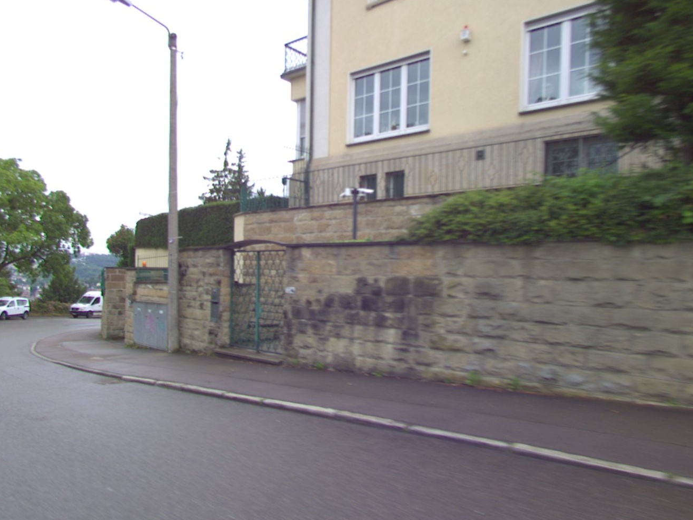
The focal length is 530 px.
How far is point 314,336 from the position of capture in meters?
10.1

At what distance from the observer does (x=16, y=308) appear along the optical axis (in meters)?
41.7

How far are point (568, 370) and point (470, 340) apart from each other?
4.74ft

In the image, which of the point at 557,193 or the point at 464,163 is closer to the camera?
the point at 557,193

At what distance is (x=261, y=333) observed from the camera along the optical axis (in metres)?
11.5

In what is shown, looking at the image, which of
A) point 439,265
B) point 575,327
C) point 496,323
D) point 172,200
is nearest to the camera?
point 575,327

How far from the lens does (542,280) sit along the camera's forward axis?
24.9ft

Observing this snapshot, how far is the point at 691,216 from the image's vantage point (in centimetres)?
643

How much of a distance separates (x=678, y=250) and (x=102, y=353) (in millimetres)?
13476

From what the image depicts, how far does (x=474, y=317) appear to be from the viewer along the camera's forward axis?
8.14 metres

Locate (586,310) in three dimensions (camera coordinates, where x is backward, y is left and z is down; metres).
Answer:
(-7.15, -3.20, 0.65)

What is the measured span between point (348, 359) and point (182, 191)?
6.56m

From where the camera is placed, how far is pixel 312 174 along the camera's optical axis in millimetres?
16688

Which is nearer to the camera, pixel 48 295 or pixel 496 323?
pixel 496 323

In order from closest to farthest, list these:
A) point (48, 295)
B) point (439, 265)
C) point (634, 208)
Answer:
1. point (634, 208)
2. point (439, 265)
3. point (48, 295)

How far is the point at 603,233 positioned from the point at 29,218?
57.2 m

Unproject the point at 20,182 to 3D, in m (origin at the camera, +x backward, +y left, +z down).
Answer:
(-45.64, 28.66, -6.65)

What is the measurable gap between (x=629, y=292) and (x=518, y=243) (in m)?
1.58

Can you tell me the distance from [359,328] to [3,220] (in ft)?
146

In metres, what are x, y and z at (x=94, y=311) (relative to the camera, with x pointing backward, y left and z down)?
(-50.71, 24.73, 4.90)

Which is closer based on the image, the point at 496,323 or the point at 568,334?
the point at 568,334

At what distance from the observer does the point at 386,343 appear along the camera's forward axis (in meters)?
9.09

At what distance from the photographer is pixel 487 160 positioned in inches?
517
